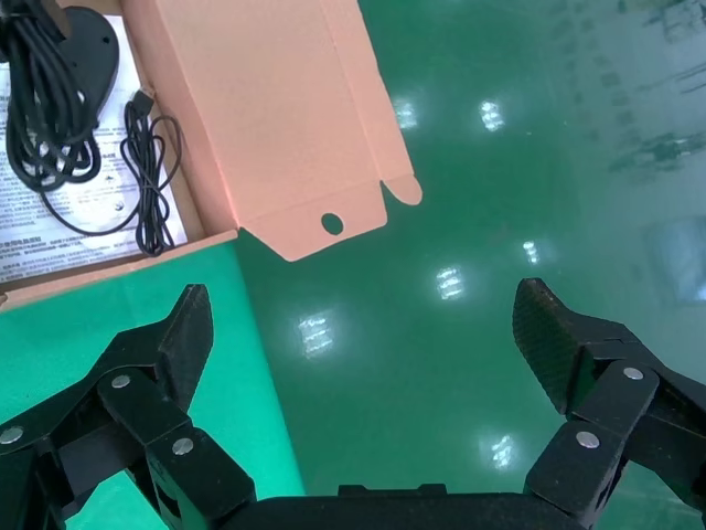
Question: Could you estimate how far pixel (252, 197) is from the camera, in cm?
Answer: That's 40.4 centimetres.

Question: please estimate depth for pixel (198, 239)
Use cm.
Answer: Somewhere near 42.4 centimetres.

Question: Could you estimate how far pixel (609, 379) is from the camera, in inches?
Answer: Approximately 3.9 inches.

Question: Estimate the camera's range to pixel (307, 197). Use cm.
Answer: The depth is 44.3 centimetres.

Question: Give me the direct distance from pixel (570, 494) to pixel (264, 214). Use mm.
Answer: 365 millimetres

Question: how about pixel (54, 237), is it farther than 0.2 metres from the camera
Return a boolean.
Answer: true

